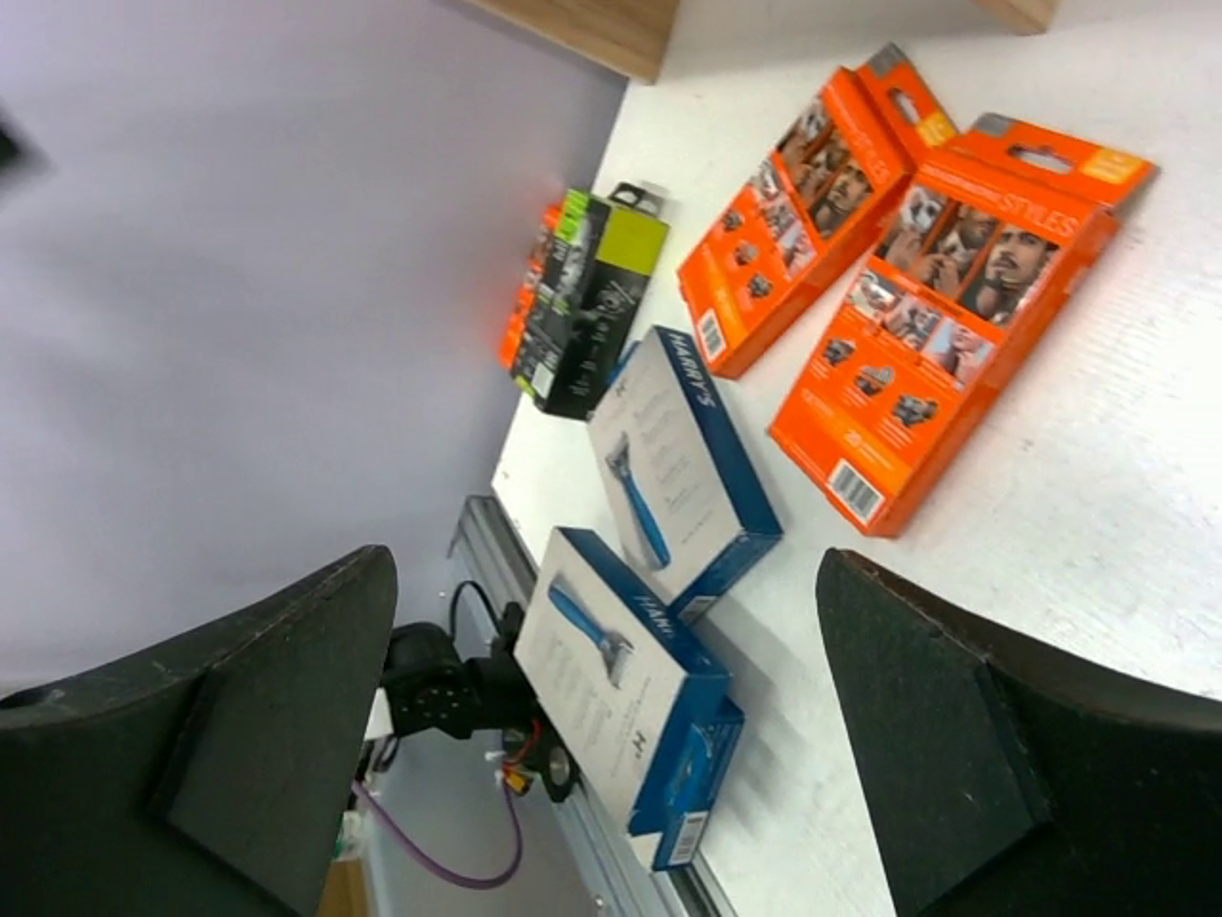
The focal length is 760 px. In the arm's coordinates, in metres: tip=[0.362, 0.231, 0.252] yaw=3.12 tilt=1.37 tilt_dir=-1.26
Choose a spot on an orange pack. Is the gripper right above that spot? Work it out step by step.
Orange pack: at (1012, 209)
Where the gripper would land: (1178, 618)
Gap right in the picture ≈ -0.016 m
Gap up in the picture ≈ 0.177 m
Picture right, in the arm's axes = (cos(yaw), sin(yaw)) = (cos(3.12), sin(3.12)) = (-1.000, 0.022)
Picture up, in the arm's axes = (-sin(yaw), cos(yaw)) = (-0.022, -1.000)
Move = gap right × picture right + gap up × picture up = -0.016 × (-1.000, 0.022) + 0.177 × (-0.022, -1.000) = (0.012, -0.177) m
New position = tip + move = (0.362, 0.231) + (0.012, -0.177) = (0.374, 0.054) m
Length of the move = √(0.012² + (-0.177)²) = 0.177 m
Lined up (within 0.02 m)? 0.177 ≥ 0.02, so no
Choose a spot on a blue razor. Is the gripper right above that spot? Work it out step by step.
Blue razor: at (617, 459)
Where the gripper would land: (1178, 618)
Gap right in the picture ≈ -0.327 m
Gap up in the picture ≈ 0.145 m
Picture right, in the arm's axes = (cos(yaw), sin(yaw)) = (cos(3.12), sin(3.12)) = (-1.000, 0.022)
Picture up, in the arm's axes = (-sin(yaw), cos(yaw)) = (-0.022, -1.000)
Move = gap right × picture right + gap up × picture up = -0.327 × (-1.000, 0.022) + 0.145 × (-0.022, -1.000) = (0.324, -0.152) m
New position = tip + move = (0.362, 0.231) + (0.324, -0.152) = (0.686, 0.079) m
Length of the move = √(0.324² + (-0.152)²) = 0.358 m
Lined up (within 0.02 m)? 0.358 ≥ 0.02, so no
